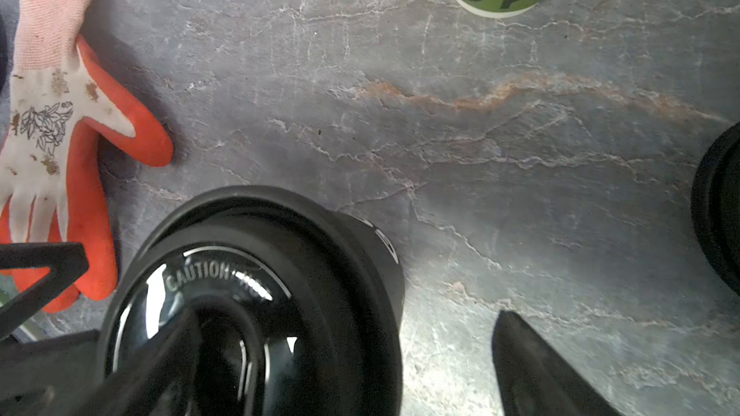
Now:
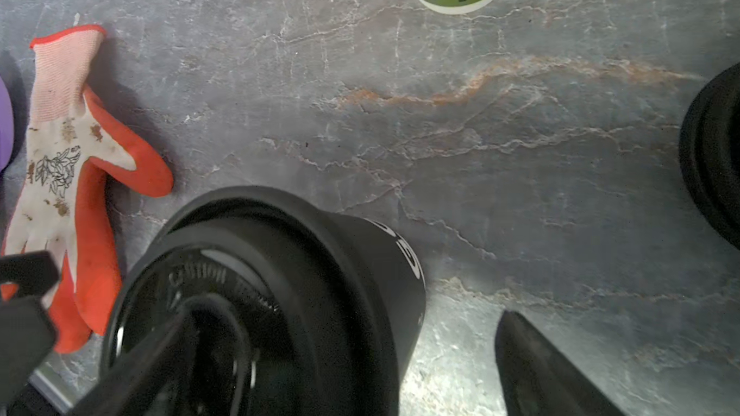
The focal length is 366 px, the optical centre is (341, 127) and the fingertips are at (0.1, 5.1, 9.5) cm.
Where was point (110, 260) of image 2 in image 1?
[103, 226]
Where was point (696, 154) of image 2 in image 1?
[711, 196]
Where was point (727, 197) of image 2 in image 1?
[735, 243]
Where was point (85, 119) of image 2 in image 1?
[79, 75]
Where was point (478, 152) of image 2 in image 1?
[496, 163]
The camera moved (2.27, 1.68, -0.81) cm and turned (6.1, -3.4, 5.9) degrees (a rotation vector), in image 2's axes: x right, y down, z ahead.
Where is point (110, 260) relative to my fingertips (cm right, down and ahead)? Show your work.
Same point in image 1: (103, 226)
Lens distortion: small
With the camera's turn undone = (103, 226) rotated by (-6.1, 3.4, -5.9) degrees = (138, 288)
Shift in x = 138 - 110 = 28 px
Pixels from centre = 138 - 341 = -203 px
Depth = (focal length · move right - pixels from centre · move ahead) / shift = (366 · 2.27 - (-203) · (-0.81)) / 28 = (830.82 - 164.43) / 28 = 666.39 / 28 = 23.8 cm
Right of the camera ≈ -15.1 cm
Down from the camera ≈ 8.1 cm
From the fingertips = (right, down, depth) - fingertips = (-15.1, 8.1, 23.8) - (0.1, 5.1, 9.5) = (-15.2, 3.0, 14.3) cm
Between the fingers? no
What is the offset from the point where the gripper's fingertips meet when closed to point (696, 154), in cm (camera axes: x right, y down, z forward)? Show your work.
Same point in image 1: (711, 196)
Lens distortion: small
With the camera's turn undone = (711, 196) rotated by (-6.1, 3.4, -5.9) degrees = (775, 200)
Shift in x = 775 - 696 = 79 px
Pixels from centre = 775 - 341 = 434 px
Depth = (focal length · move right - pixels from centre · move ahead) / shift = (366 · 2.27 - 434 · (-0.81)) / 79 = (830.82 - (-351.54)) / 79 = 1182.36 / 79 = 15.0 cm
Right of the camera = (x - centre x) · depth / focal length = (696 - 341) · 15.0 / 366 = 14.5 cm
Down from the camera = (y - centre y) · depth / focal length = (154 - 127) · 15.0 / 366 = 1.1 cm
From the fingertips = (right, down, depth) - fingertips = (14.5, 1.1, 15.0) - (0.1, 5.1, 9.5) = (14.4, -4.0, 5.5) cm
Between the fingers? no
